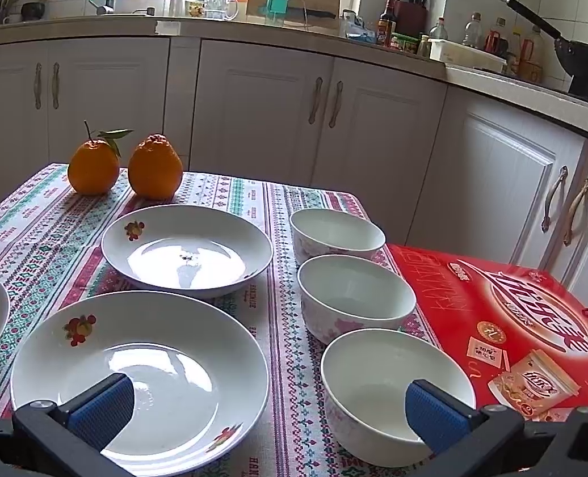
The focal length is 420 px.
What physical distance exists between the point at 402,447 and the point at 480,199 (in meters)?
0.947

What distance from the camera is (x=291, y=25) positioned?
1.426 metres

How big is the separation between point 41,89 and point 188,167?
531mm

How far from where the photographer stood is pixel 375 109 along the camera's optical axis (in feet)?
4.069

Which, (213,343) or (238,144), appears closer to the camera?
(213,343)

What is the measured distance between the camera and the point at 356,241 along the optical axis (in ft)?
1.671

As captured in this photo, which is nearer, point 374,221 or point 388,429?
point 388,429

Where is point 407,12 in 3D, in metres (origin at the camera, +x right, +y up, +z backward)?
(0.450, 0.900, -1.456)

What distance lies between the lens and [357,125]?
125.7 cm

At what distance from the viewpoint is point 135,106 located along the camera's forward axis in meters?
1.137

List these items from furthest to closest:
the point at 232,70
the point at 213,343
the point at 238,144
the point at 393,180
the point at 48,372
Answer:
the point at 393,180 → the point at 238,144 → the point at 232,70 → the point at 213,343 → the point at 48,372

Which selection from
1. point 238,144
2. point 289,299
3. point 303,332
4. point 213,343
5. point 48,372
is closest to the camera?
point 48,372

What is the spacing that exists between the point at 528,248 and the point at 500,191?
18.1 centimetres

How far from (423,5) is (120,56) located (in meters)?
1.151

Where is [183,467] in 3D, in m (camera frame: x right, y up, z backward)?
(-0.059, -0.123, -0.198)

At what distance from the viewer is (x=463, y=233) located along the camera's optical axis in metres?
1.104

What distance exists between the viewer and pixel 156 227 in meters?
0.482

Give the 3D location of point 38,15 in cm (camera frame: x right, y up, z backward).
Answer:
(-98.2, 92.4, -128.2)

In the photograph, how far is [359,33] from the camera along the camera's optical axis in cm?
149.4

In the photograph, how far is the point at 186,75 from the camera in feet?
3.672

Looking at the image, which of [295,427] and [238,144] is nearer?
[295,427]

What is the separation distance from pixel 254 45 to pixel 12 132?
790 mm

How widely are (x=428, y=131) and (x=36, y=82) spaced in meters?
1.225
